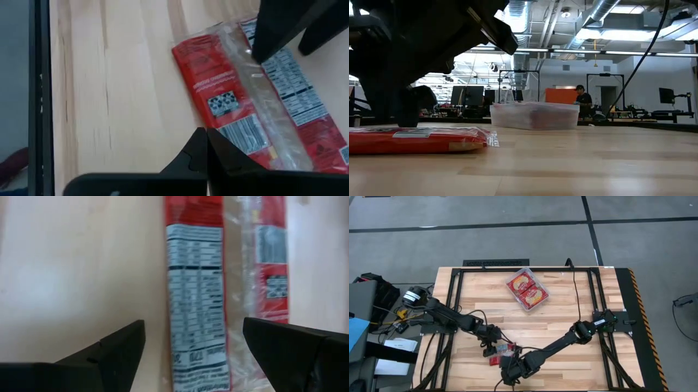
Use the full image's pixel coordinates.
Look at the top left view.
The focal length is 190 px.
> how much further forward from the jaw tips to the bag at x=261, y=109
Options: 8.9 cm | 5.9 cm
5.9 cm
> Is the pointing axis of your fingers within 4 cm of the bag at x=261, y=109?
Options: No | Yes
No
